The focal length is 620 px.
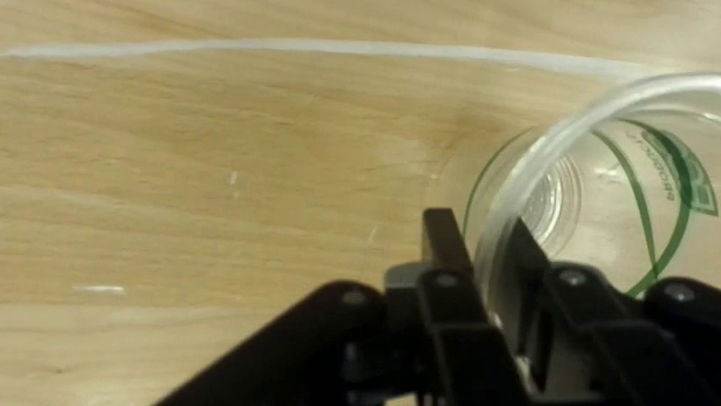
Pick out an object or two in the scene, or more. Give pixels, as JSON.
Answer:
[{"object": "cup", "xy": [669, 176]}]

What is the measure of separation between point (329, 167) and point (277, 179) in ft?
0.066

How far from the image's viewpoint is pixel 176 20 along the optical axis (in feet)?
0.721

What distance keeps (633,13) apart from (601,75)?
1.05 inches

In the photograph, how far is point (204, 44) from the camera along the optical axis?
0.223 metres

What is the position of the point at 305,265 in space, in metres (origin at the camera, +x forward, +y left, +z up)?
(0.243, 0.021, -0.024)

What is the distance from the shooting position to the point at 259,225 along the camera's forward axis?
237 mm

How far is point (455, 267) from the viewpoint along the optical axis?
13.2 cm

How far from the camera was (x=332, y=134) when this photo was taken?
236 millimetres

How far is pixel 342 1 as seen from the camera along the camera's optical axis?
0.227 meters

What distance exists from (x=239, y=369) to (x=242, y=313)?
5.85 inches

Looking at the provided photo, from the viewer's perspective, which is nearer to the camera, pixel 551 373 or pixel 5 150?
pixel 551 373

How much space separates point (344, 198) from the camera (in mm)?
241

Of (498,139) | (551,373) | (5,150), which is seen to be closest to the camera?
(551,373)

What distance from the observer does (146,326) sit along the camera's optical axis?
0.236m

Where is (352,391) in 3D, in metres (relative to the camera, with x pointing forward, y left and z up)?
(0.114, 0.002, -0.035)

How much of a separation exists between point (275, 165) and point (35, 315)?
103 mm

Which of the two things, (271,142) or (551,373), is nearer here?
(551,373)
